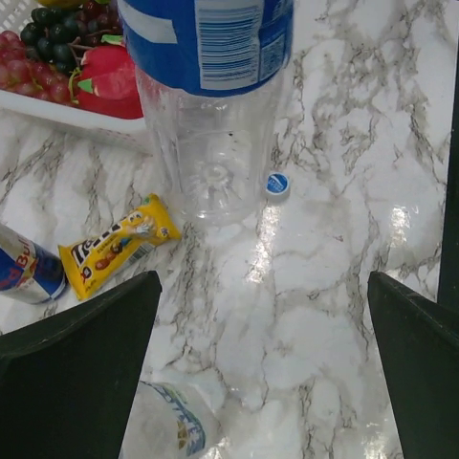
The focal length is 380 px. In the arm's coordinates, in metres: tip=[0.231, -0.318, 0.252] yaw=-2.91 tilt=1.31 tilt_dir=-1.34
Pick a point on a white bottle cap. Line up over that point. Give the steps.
White bottle cap: pixel (278, 184)
Going straight down, the gripper lands at: (276, 355)
Gap right in the picture ≈ 0.004 m
Gap up in the picture ≈ 0.179 m
Picture right, in the arm's axes = (cos(yaw), sin(yaw)) = (cos(-2.91), sin(-2.91)) = (-0.973, -0.230)
Picture up, in the arm's axes = (-sin(yaw), cos(yaw)) = (0.230, -0.973)
Move = gap right × picture right + gap up × picture up = 0.004 × (-0.973, -0.230) + 0.179 × (0.230, -0.973) = (0.037, -0.175) m
New position = tip + move = (0.231, -0.318) + (0.037, -0.175) = (0.268, -0.493) m
Distance to move = √(0.037² + (-0.175)²) = 0.179 m
Lined up already (within 0.02 m)? 0.179 ≥ 0.02, so no
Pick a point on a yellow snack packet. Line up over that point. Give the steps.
Yellow snack packet: pixel (91, 260)
Going straight down, the gripper lands at: (276, 355)
Gap right in the picture ≈ -0.181 m
Gap up in the picture ≈ 0.086 m
Picture right, in the arm's axes = (cos(yaw), sin(yaw)) = (cos(-2.91), sin(-2.91)) = (-0.973, -0.230)
Picture up, in the arm's axes = (-sin(yaw), cos(yaw)) = (0.230, -0.973)
Move = gap right × picture right + gap up × picture up = -0.181 × (-0.973, -0.230) + 0.086 × (0.230, -0.973) = (0.196, -0.042) m
New position = tip + move = (0.231, -0.318) + (0.196, -0.042) = (0.427, -0.360) m
Distance to move = √(0.196² + (-0.042)²) = 0.200 m
Lined up already (within 0.02 m)? 0.200 ≥ 0.02, so no
